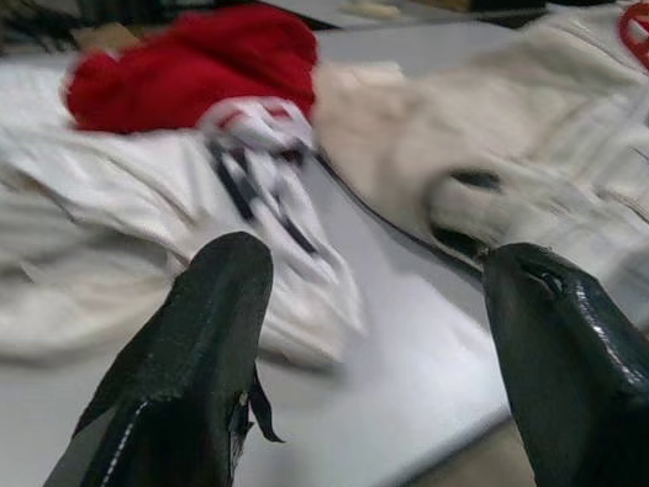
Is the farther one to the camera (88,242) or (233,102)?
(233,102)

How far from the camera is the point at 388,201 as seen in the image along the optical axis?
355mm

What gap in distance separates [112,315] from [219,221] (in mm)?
75

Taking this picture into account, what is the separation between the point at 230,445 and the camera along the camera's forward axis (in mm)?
75

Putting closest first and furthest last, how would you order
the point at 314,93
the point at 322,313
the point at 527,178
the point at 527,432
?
the point at 527,432, the point at 322,313, the point at 527,178, the point at 314,93

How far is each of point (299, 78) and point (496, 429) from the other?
32.5 cm

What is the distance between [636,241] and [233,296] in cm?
28.3

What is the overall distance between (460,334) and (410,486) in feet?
0.29

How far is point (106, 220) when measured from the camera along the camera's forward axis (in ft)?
0.93

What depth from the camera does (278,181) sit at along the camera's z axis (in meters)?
0.33

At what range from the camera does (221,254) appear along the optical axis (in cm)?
9.1

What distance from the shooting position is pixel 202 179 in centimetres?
31.1

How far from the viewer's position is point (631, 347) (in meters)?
0.06

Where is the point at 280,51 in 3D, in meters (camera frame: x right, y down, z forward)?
(-0.038, -0.165, 0.425)

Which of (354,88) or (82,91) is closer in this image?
(82,91)

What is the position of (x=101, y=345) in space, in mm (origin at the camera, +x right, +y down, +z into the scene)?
(-112, 52, 254)

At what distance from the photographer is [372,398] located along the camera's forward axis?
0.24m

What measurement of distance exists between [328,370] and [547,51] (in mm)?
412

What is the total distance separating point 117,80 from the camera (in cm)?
38.2

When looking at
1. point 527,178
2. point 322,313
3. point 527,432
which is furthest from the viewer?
point 527,178

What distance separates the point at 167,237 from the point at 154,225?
1.1cm

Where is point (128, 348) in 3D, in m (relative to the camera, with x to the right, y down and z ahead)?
(-0.026, 0.014, 0.067)

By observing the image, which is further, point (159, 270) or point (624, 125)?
point (624, 125)
